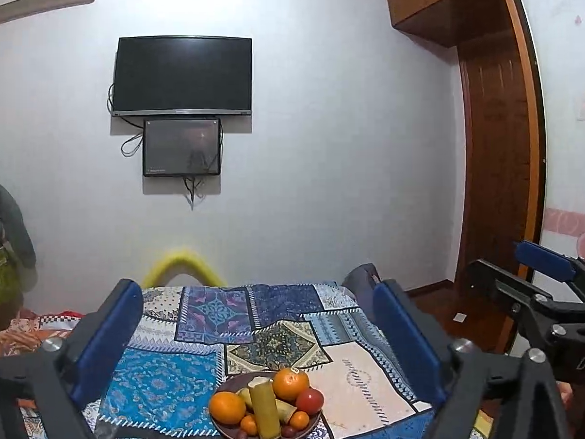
[request] To slide the TV horizontally in the image until it touches the red tomato seen at x=310, y=401, which way does the TV move, left or right?
[reply] right
[request] Turn the photo upside down with a half-turn. Is the red tomato seen at x=310, y=401 then to the left or right of the TV?
[reply] left
[request] Scanning this photo from bottom to top, which of the red tomato seen at x=310, y=401 or the TV do you reach last?
[reply] the TV
